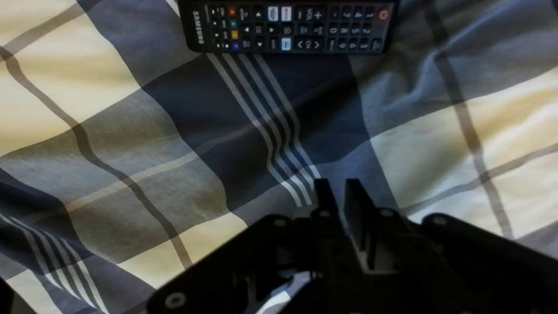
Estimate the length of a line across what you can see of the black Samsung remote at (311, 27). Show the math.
Actual span ≈ 16.3 cm
Edges: (183, 27), (391, 27)
Apparent span = 391 - 183 = 208 px
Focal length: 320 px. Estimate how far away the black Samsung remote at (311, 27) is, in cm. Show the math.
Distance from the camera = focal length · actual span / apparent span = 320 · 16.3 / 208 = 25.1 cm
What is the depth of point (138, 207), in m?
0.330
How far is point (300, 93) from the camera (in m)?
0.278
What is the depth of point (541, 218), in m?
0.310
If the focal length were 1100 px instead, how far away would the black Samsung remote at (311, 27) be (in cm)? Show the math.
Distance from the camera = focal length · actual span / apparent span = 1100 · 16.3 / 208 = 86.2 cm
